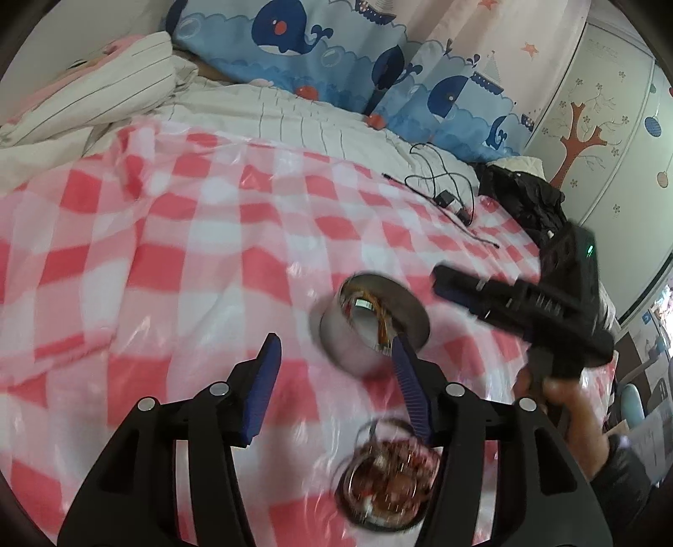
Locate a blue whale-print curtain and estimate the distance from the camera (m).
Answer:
[337,55], 0.703 m

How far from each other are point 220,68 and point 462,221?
89.0 cm

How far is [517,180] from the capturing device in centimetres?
68.0

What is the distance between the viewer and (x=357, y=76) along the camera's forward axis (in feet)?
2.573

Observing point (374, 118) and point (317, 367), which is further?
point (374, 118)

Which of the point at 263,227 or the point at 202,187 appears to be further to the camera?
the point at 202,187

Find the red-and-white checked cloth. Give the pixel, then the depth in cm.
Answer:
[168,260], 19.6 cm

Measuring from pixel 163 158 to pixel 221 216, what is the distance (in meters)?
0.165

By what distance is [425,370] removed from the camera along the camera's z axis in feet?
0.308

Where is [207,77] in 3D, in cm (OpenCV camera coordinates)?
(-40.6, -63.2, 57.7)

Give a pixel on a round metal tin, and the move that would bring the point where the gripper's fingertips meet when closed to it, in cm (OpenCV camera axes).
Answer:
(370, 325), offset (3.9, 1.9, 14.3)

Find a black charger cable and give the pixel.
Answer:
(444, 200)

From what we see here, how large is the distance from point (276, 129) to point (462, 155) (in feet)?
2.725

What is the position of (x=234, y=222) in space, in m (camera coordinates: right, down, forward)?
(-0.115, -0.060, 0.280)

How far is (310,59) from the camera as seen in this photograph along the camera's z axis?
0.682 metres

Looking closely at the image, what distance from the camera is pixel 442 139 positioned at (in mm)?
907

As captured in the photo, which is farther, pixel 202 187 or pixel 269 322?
pixel 202 187

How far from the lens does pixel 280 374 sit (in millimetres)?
179

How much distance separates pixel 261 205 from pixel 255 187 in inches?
2.26

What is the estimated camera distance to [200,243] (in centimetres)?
23.2

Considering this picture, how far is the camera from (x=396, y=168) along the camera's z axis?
689 mm
